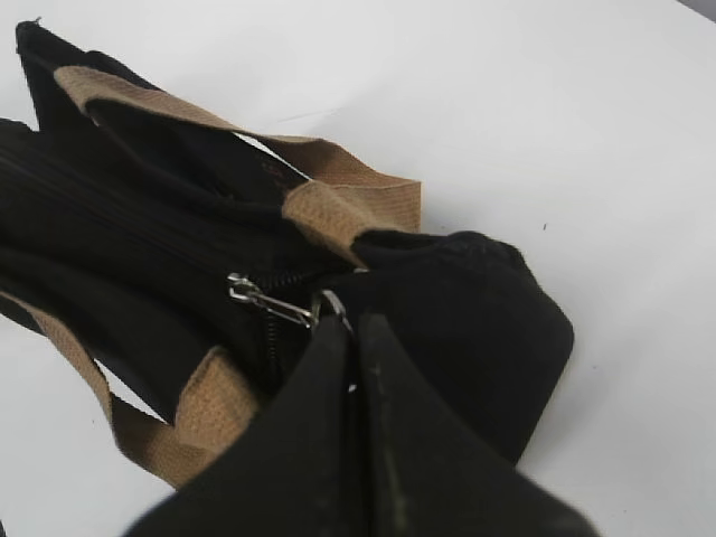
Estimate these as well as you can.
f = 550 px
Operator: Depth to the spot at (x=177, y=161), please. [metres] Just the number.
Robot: 0.217
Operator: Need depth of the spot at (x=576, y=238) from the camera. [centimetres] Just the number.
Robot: 31.2
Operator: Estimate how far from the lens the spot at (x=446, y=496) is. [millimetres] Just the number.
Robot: 61
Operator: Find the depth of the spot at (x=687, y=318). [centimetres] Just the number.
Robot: 28.1
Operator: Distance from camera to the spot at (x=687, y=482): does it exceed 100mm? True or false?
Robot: True
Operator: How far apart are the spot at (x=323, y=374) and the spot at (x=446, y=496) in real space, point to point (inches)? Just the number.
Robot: 1.4
